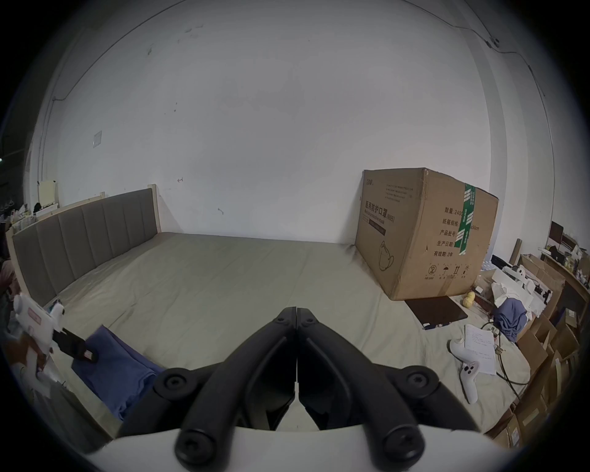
Q: How far is the surface at <378, 159> from where the picture was taken (m)? Round it.
A: About 0.98 m.
Q: Could you estimate how much farther the surface at <271, 159> is from the camera than the surface at <400, 347> (m)? Round it.
A: About 0.64 m.
Q: Estimate depth: the surface at <242, 147>. In m, please. Round it.
A: About 0.98 m.
Q: Estimate depth: the surface at <209, 271>. In m, please. Round it.
A: About 0.70 m.
Q: Guess how far the surface at <215, 226> is from the lens. In m, please. Round it.
A: About 1.16 m.
Q: Check: the surface at <398, 255> nearer than 0.4 m to camera?
A: No.
Q: What distance is there between the surface at <271, 159> and the surface at <215, 226> (m)? Round it.
A: About 0.60 m.
